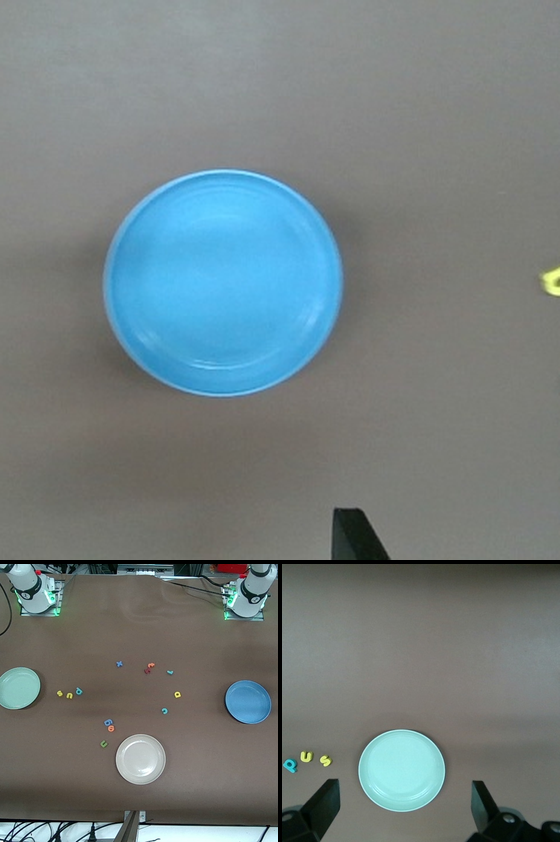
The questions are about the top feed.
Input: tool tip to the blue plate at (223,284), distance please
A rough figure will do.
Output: approximately 36 cm
